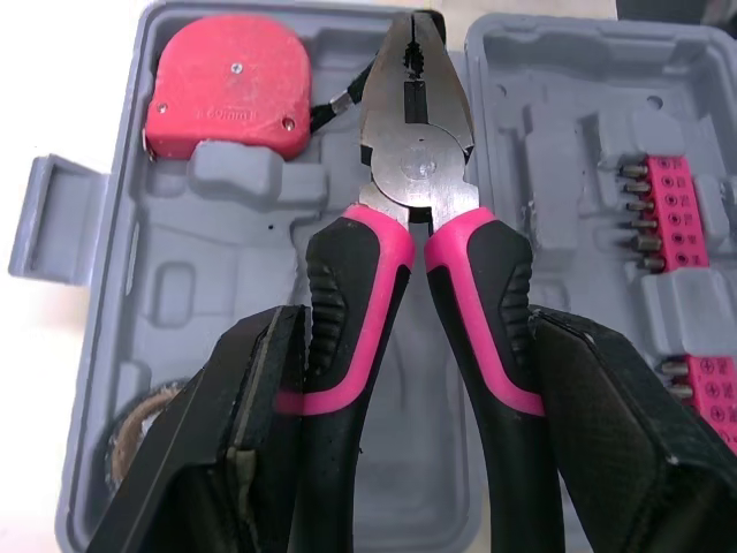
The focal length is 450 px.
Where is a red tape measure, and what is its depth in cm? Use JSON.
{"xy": [225, 86], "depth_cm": 16.2}
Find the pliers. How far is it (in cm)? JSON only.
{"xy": [416, 173], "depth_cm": 10.2}
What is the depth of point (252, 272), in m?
0.152
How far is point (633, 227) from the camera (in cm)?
17.1
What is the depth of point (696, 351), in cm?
15.1
